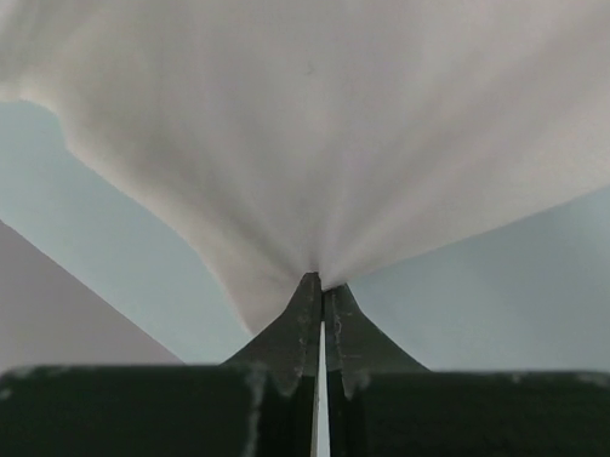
Is the white t-shirt at column 337, row 93 less than 0.06 meters out from the lens? Format: JSON Answer: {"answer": false}
Answer this for the image: point column 178, row 35 closer to the camera than point column 184, row 400? Format: JSON Answer: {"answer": false}
Find the real distance, not the image one, between point column 404, row 50 and the white t-shirt at column 337, row 93. [m] Round it. Format: JSON Answer: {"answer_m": 0.02}
Which of point column 404, row 50 or point column 323, row 287 is the shorter distance from the camera? Format: JSON Answer: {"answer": "point column 404, row 50"}
What's the distance between point column 184, row 400 and point column 81, row 302? [m] Round it. Format: JSON Answer: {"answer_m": 0.30}
How far back from the lens is point column 180, row 61? [m] Round it. Format: JSON Answer: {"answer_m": 0.13}
Between point column 81, row 302 and point column 408, row 17, which is at greater depth? Format: JSON Answer: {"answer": "point column 81, row 302"}
